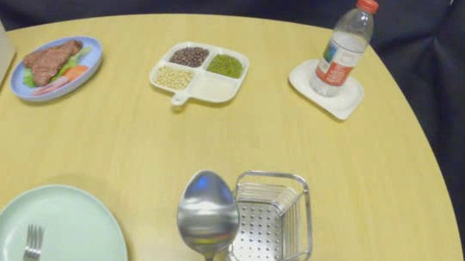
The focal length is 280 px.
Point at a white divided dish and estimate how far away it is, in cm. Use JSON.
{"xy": [203, 88], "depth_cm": 45.2}
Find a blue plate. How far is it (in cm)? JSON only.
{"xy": [88, 71], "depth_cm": 44.0}
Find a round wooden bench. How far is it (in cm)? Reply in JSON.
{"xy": [144, 129], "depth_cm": 41.2}
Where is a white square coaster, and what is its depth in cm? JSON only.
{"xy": [330, 95], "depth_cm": 46.8}
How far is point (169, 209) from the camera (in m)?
0.346
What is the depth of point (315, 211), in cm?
35.2
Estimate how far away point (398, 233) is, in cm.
33.3
